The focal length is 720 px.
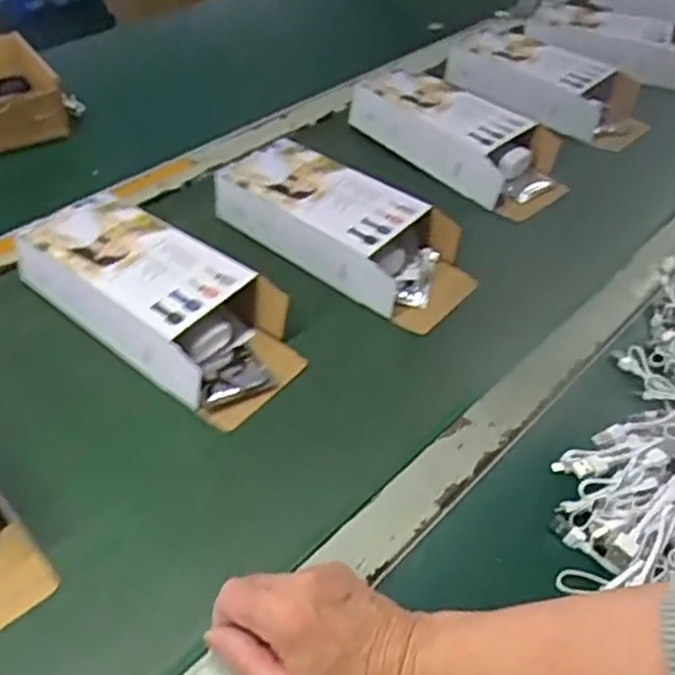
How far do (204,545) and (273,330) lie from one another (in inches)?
7.05

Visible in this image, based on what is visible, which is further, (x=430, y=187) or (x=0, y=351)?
(x=430, y=187)

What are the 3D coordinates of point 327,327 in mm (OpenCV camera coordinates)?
(-8, -8, 603)

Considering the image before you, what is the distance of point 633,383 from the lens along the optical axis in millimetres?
562

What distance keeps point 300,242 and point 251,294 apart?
8.4 centimetres

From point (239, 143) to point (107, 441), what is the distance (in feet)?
1.486

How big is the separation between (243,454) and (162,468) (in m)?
0.063

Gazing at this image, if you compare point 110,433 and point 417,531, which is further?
point 110,433

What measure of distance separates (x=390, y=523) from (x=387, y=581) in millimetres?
37

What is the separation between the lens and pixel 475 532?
0.473 metres

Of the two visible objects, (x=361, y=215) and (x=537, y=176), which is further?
(x=537, y=176)

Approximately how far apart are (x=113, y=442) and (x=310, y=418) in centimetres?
15.3

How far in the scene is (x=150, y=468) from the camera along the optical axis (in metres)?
0.548

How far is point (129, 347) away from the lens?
22.26 inches

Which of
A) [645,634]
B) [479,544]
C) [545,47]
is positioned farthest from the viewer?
[545,47]

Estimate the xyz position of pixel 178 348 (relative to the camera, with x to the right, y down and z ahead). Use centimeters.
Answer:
(-11.8, 0.8, 53.2)

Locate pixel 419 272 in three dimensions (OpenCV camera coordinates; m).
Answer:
(0.076, -0.060, 0.661)

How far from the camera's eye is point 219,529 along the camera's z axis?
558mm

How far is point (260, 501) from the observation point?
1.819 feet

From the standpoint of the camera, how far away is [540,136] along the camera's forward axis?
780mm

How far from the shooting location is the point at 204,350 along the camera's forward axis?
55.8 cm

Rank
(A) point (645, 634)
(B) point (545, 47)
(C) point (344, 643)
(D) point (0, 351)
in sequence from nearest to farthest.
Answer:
1. (A) point (645, 634)
2. (C) point (344, 643)
3. (D) point (0, 351)
4. (B) point (545, 47)

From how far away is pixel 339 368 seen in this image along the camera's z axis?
0.591 metres
